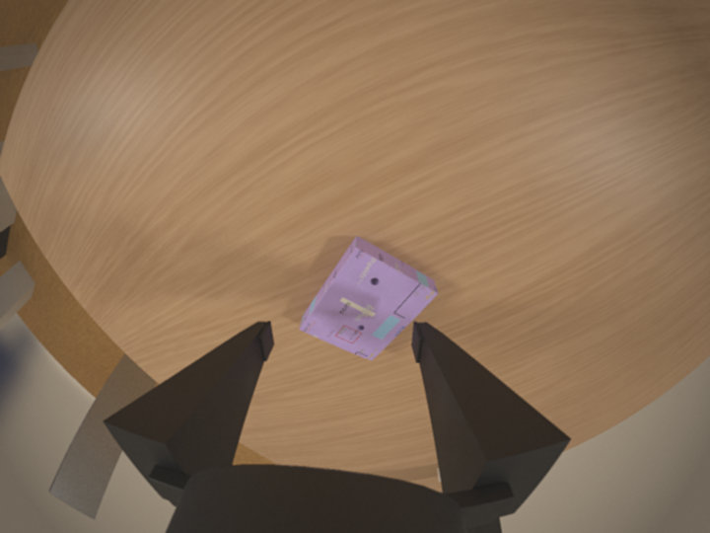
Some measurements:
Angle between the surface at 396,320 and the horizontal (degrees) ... 0
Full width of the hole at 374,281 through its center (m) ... 0.005
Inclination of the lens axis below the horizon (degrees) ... 58
